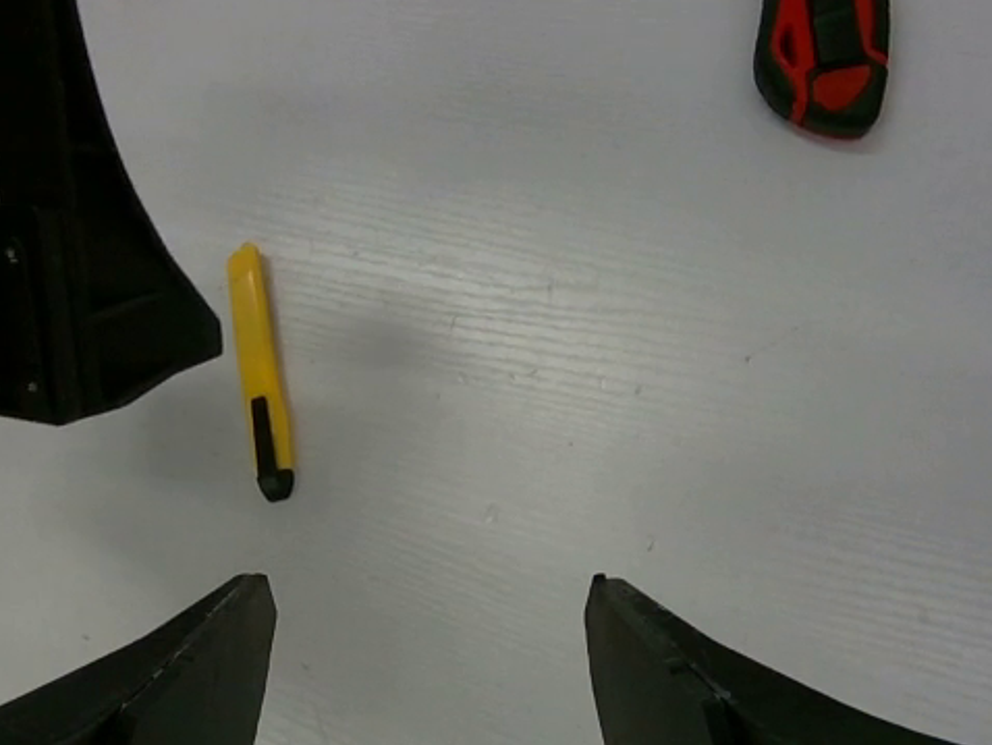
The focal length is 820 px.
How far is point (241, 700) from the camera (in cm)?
12.9
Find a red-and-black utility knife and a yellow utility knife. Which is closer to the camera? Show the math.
Red-and-black utility knife: pixel (820, 52), depth ≈ 25.2 cm
Yellow utility knife: pixel (254, 337), depth ≈ 30.9 cm
Comparison: 25.2 < 30.9
Closer: red-and-black utility knife
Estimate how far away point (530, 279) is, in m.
0.288
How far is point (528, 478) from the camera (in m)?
0.276
